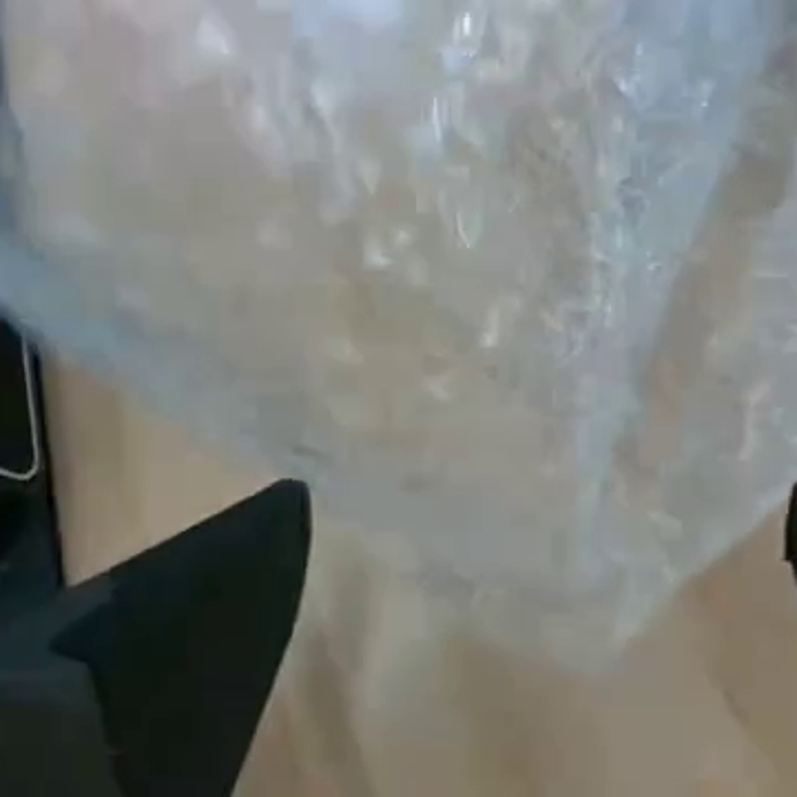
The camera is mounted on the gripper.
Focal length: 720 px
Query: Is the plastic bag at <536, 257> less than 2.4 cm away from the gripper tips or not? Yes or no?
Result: No
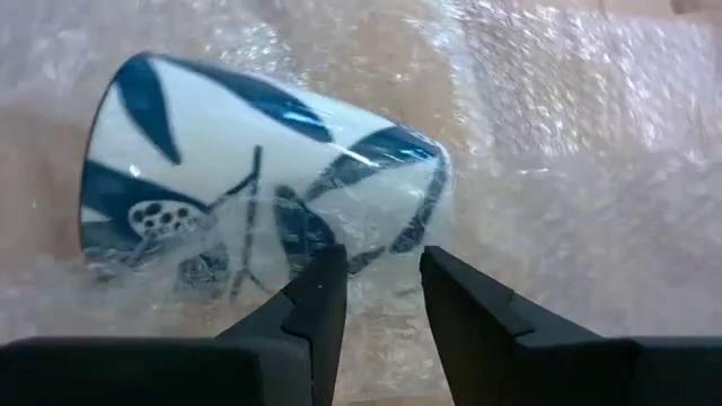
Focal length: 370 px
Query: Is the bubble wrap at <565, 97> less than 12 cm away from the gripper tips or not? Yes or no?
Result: No
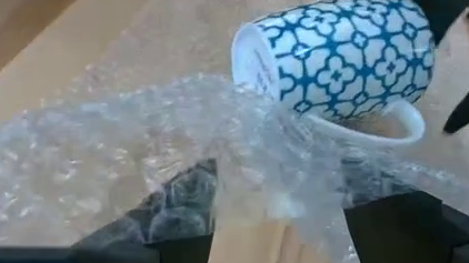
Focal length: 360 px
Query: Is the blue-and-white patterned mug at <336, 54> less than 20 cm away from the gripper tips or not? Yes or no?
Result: Yes
